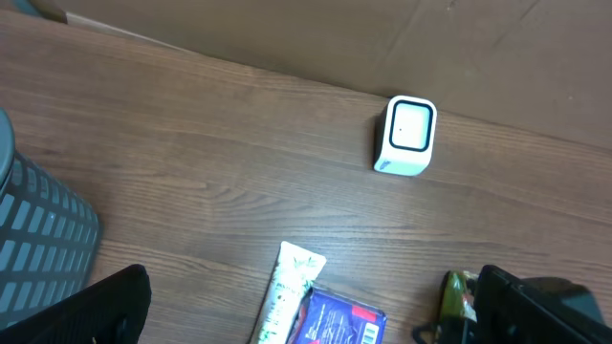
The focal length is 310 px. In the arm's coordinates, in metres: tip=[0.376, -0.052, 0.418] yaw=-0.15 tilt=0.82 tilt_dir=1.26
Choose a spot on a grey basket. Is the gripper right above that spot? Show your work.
Grey basket: at (50, 225)
Where the gripper would land: (260, 283)
Offset right in the image: about -0.235 m
Offset up in the image: about 0.057 m
Image right, in the arm's axes = (cos(yaw), sin(yaw)) = (cos(-0.15), sin(-0.15)) = (0.989, -0.149)
Image up, in the arm's axes = (-sin(yaw), cos(yaw)) = (0.149, 0.989)
Move = offset right * image right + offset up * image up = -0.235 * (0.989, -0.149) + 0.057 * (0.149, 0.989) = (-0.224, 0.091) m
New position = tip + move = (0.376, -0.052) + (-0.224, 0.091) = (0.152, 0.039) m
Distance to move = sqrt((-0.224)^2 + 0.091^2) = 0.242 m
Lined up (within 0.02 m)? 0.242 >= 0.02, so no
